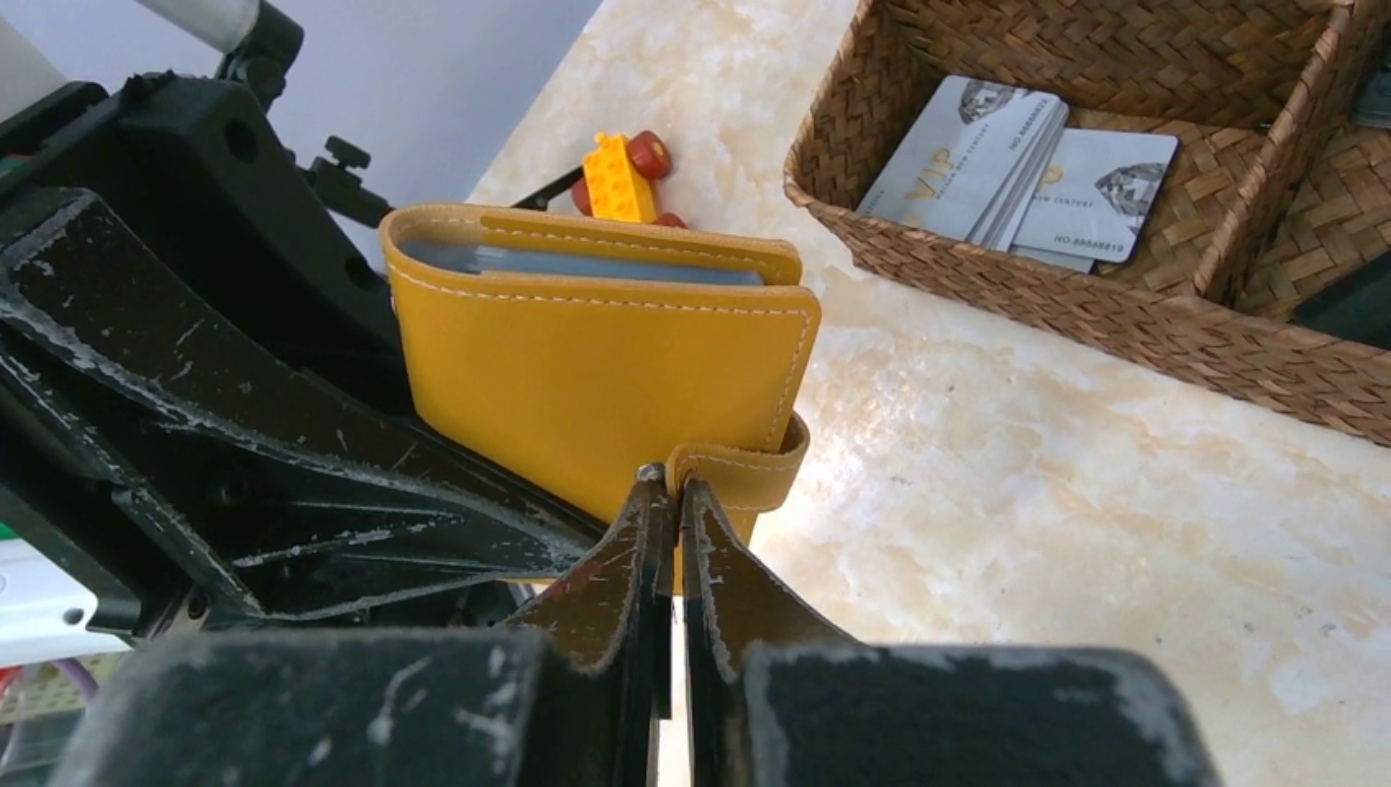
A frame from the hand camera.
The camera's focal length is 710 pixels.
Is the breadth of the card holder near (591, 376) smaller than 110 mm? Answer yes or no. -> Yes
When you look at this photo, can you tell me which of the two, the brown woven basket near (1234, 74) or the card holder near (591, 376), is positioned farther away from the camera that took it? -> The brown woven basket
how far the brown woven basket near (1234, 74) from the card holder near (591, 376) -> Roughly 25 cm
